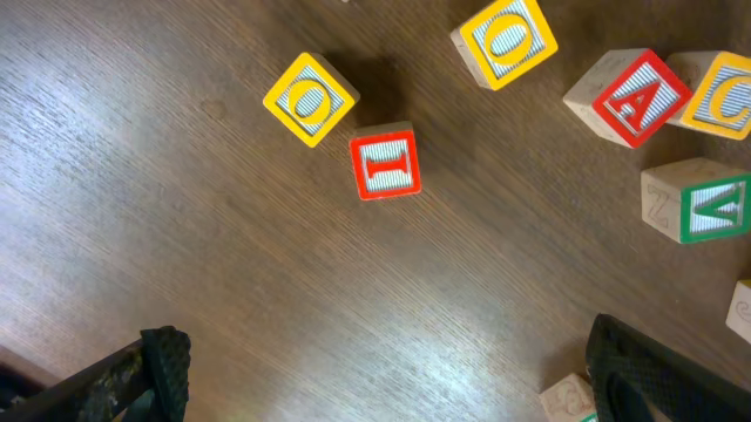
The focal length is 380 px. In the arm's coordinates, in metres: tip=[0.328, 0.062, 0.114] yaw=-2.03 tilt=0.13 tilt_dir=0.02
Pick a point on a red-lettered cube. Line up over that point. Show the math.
Red-lettered cube: at (627, 95)
Spot straight below the gripper: (388, 197)
Offset right in the image ≈ 0.100 m
Offset up in the image ≈ 0.057 m
Image right, in the arm's axes = (cos(yaw), sin(yaw)) = (cos(-2.03), sin(-2.03)) = (-0.443, -0.896)
Image up, in the arm's axes = (-sin(yaw), cos(yaw)) = (0.896, -0.443)
Move = offset right · image right + offset up · image up = 0.100 · (-0.443, -0.896) + 0.057 · (0.896, -0.443) = (0.007, -0.115) m
New position = tip + move = (0.328, 0.062) + (0.007, -0.115) = (0.335, -0.053) m
Length of the move = √(0.007² + (-0.115)²) = 0.115 m
Lined up already (within 0.02 m)? 0.115 ≥ 0.02, so no
